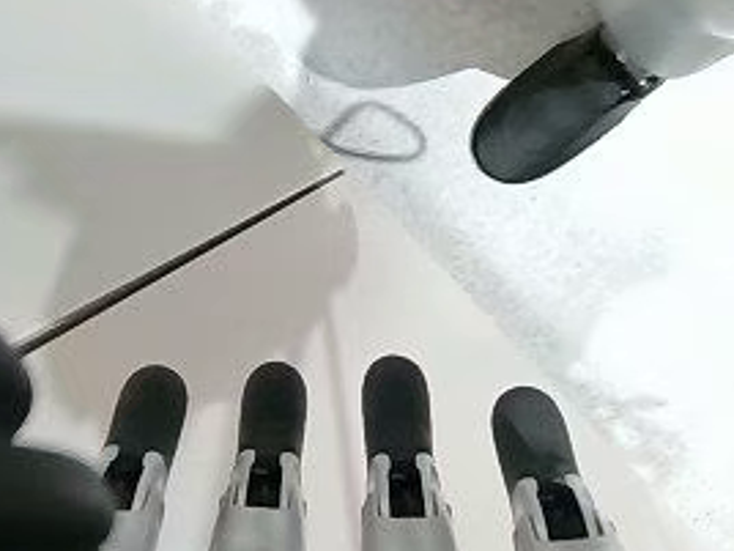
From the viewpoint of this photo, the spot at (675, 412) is 66.6cm away.
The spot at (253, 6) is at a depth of 58.8cm.
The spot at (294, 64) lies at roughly 60.1cm from the camera.
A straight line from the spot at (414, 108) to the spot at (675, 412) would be 29.4cm long.
